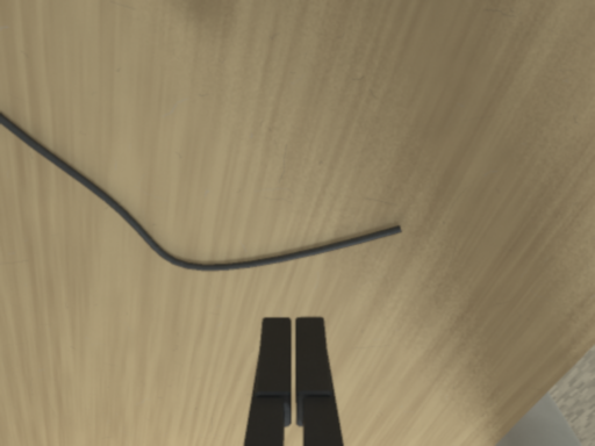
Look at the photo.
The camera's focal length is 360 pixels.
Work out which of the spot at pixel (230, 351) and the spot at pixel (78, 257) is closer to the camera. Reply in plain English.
The spot at pixel (78, 257) is nearer.
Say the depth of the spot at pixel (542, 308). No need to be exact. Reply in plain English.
The camera is 24 cm from the spot at pixel (542, 308).
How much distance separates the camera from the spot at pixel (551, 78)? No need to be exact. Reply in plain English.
The spot at pixel (551, 78) sits about 17 cm away.
